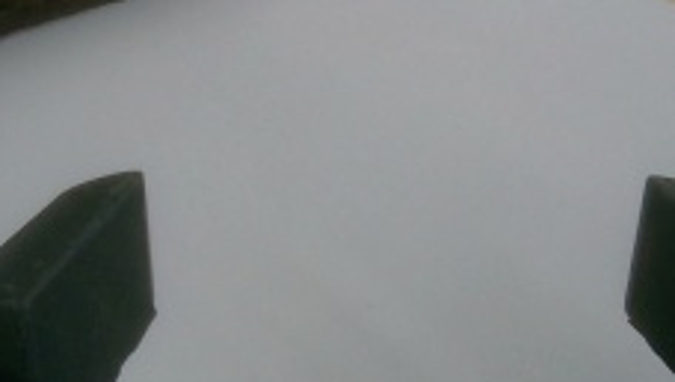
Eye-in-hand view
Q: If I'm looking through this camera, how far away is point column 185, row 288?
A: 23.9cm
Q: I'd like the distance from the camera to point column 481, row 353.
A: 22.2cm
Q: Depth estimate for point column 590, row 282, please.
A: 24.4cm
